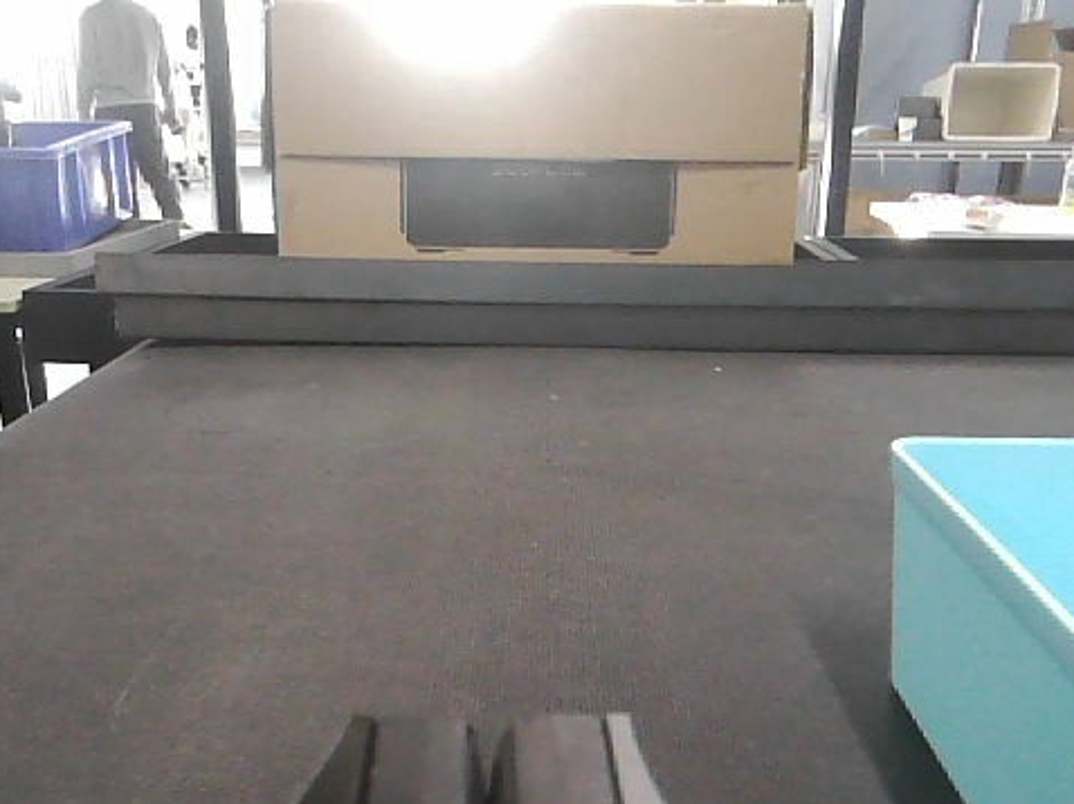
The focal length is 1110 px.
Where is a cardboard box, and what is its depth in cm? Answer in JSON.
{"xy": [688, 88], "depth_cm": 94.6}
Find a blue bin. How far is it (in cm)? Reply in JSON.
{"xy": [1054, 555], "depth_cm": 44.4}
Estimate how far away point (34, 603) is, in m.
0.52
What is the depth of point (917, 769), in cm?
39.4
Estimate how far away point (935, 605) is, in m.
0.39
